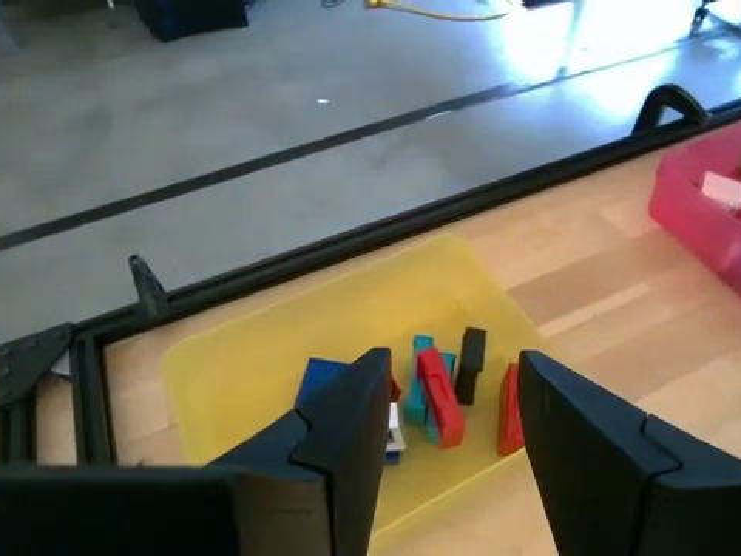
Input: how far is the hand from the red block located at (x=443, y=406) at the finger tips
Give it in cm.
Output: around 24.8 cm
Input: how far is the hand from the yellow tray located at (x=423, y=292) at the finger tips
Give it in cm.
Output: around 36.5 cm
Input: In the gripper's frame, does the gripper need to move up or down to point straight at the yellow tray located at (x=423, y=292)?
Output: down
